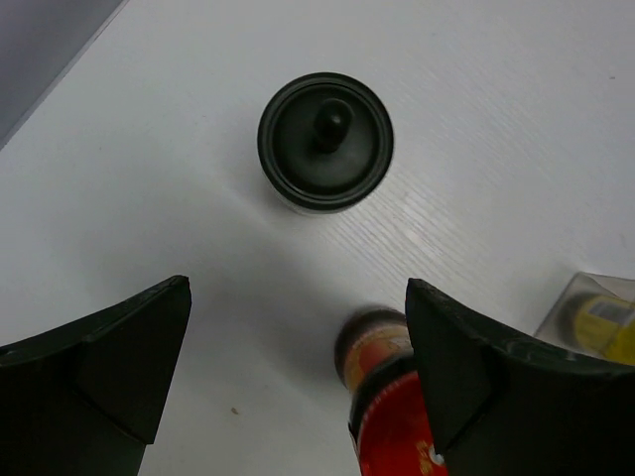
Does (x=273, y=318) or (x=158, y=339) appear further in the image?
(x=273, y=318)

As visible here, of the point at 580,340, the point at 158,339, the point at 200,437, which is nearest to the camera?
the point at 158,339

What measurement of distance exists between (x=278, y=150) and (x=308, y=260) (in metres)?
0.125

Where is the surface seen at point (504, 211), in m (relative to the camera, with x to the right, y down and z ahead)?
(0.143, -0.022, 0.285)

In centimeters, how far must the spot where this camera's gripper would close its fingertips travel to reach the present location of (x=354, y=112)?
8.0

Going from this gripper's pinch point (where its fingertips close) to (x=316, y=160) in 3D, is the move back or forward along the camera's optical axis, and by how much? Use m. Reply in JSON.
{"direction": "forward", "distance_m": 0.023}

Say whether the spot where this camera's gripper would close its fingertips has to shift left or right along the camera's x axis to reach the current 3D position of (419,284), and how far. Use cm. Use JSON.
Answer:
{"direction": "right", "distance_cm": 4.3}

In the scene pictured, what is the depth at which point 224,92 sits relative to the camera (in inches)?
10.94

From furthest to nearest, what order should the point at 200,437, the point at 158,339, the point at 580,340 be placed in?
the point at 200,437 > the point at 580,340 > the point at 158,339

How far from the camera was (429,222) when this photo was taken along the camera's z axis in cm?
28.5

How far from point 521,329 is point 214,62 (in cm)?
29.8

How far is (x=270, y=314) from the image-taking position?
11.20 inches

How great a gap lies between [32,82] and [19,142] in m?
0.045

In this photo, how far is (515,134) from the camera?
283mm

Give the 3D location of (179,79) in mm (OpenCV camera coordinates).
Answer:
(-94, -116, 277)

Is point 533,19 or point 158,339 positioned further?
point 533,19

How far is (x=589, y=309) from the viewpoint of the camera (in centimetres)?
26.2

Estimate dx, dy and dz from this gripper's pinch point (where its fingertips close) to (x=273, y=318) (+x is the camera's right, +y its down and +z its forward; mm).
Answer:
(-21, 39, 135)

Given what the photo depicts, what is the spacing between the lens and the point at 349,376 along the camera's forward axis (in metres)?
0.225

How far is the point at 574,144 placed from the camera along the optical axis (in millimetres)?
284

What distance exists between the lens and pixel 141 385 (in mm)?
109

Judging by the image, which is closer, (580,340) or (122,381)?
(122,381)

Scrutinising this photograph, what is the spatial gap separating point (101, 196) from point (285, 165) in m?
0.175

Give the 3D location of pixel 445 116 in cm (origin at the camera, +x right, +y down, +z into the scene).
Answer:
(9.9, -9.1, 28.2)

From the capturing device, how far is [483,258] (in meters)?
0.286

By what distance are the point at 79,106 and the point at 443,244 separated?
28.1 centimetres

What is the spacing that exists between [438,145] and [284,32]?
0.450 ft
